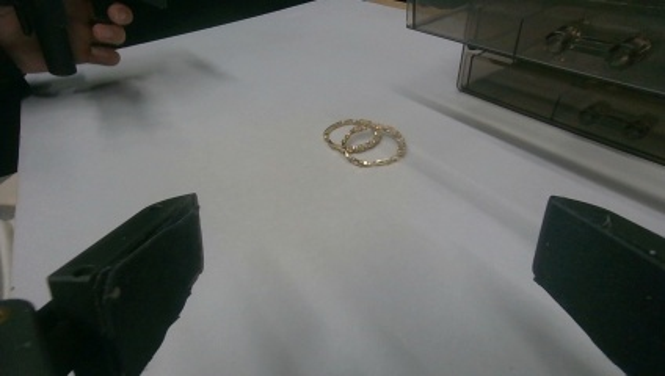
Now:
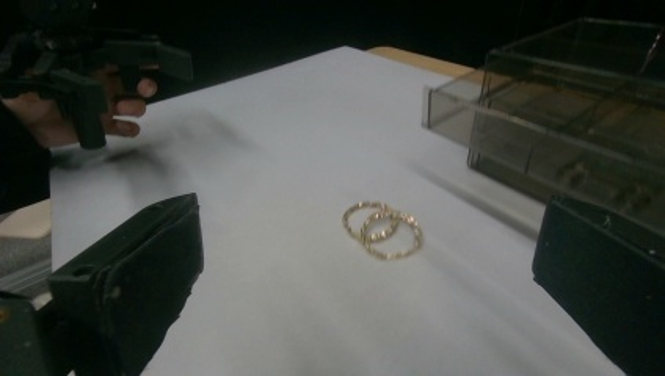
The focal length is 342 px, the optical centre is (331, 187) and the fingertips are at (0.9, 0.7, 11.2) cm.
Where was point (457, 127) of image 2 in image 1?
[447, 26]
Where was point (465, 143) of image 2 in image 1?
[457, 39]
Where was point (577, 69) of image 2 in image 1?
out of view
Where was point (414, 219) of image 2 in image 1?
[397, 131]
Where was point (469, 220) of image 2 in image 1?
[457, 133]
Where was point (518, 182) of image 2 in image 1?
[511, 99]
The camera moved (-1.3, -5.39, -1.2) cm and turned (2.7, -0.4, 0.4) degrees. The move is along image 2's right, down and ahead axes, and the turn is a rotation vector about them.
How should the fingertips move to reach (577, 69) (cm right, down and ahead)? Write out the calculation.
Match in image 1: out of view, so can't triangulate
Estimated depth ≈ 20.9 cm
Right of the camera ≈ 15.2 cm
Down from the camera ≈ -7.3 cm
Offset = (right, down, depth) - fingertips = (15.2, -7.3, 20.9) - (0.9, 0.7, 11.2) = (14.3, -8.0, 9.7) cm
Is that point where the fingertips would close? no
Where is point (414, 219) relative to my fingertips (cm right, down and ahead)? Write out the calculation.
Match in image 1: (397, 131)
Lens distortion: small
Corrected for the turn = (397, 131) rotated by (-2.7, 0.4, -0.4) degrees = (399, 147)
Disparity in y = 147 - 219 = -72 px
Pixels from centre = 147 - 187 = -40 px
Depth = (focal length * move down - pixels from centre * move ahead) / disparity = (342 * (-5.39) - (-40) * (-1.2)) / (-72) = (-1843.38 - 48) / (-72) = -1891.38 / (-72) = 26.3 cm
Right of the camera = (x - centre x) * depth / focal length = (414 - 331) * 26.3 / 342 = 6.4 cm
Down from the camera = (y - centre y) * depth / focal length = (219 - 187) * 26.3 / 342 = 2.5 cm
Offset = (right, down, depth) - fingertips = (6.4, 2.5, 26.3) - (0.9, 0.7, 11.2) = (5.5, 1.8, 15.1) cm
Is that point where the fingertips would close? no
